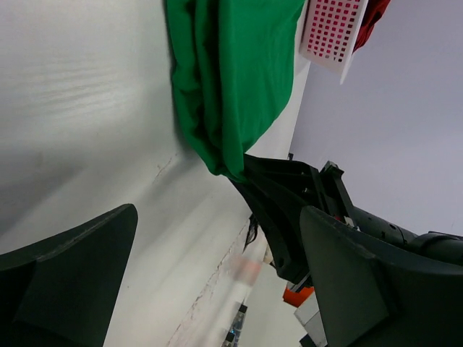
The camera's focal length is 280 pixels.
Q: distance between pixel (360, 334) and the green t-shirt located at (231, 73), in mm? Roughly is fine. 175
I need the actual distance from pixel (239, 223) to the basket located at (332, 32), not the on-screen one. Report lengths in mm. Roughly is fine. 412
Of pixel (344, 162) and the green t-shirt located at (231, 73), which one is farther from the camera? pixel (344, 162)
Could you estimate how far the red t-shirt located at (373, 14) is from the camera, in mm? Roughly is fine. 515
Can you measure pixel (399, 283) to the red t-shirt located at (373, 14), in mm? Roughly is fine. 602
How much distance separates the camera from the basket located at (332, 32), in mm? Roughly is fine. 531
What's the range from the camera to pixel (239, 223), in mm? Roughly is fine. 583
